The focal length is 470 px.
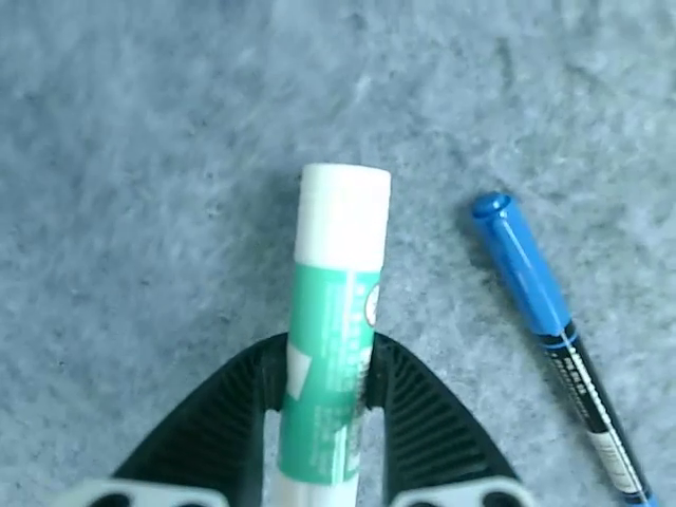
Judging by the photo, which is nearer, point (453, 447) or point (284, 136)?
point (453, 447)

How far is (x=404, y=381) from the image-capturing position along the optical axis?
10.5 centimetres

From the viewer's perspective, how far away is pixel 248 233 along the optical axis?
129 mm

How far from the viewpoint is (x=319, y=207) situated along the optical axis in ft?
0.35

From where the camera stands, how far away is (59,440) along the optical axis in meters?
0.16

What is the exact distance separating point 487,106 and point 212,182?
0.07 m

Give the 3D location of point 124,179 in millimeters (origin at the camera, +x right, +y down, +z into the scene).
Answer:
(-58, -19, 124)

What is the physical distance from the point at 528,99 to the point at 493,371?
0.08 metres

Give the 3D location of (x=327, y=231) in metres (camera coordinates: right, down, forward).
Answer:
(-0.005, -0.005, 0.105)

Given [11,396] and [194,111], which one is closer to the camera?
[194,111]

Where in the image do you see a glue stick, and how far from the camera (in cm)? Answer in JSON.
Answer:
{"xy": [338, 255], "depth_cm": 10.5}

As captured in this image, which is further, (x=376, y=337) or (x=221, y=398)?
(x=376, y=337)

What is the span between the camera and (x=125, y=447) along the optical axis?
15.8 cm

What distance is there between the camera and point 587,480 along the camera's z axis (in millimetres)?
161

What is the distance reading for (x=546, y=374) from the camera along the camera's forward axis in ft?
0.48

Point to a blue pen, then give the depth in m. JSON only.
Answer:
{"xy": [533, 290], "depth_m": 0.123}

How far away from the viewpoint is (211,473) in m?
0.08

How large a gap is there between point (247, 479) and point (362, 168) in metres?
0.07

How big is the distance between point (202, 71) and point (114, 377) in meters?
0.10
